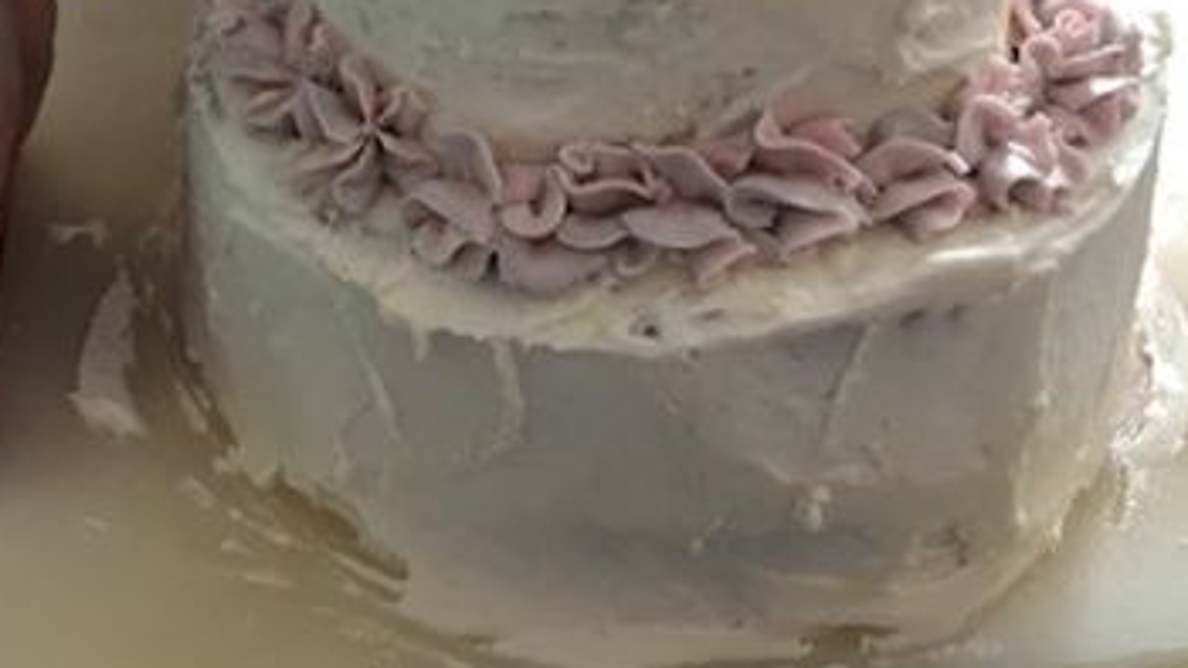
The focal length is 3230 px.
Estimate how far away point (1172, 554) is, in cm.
69.5
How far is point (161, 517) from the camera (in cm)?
69.4
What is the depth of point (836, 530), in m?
0.668
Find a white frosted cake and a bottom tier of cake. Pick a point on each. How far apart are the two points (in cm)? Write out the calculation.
White frosted cake: pixel (666, 120), depth ≈ 65.4 cm
Bottom tier of cake: pixel (673, 415), depth ≈ 64.8 cm
Gap in the image plane ≈ 5.9 cm
Depth gap = 65.4 - 64.8 = 0.6 cm
Straight-line distance = √(gap in the image plane² + depth gap²) = √(5.9² + 0.6²) = 5.9 cm
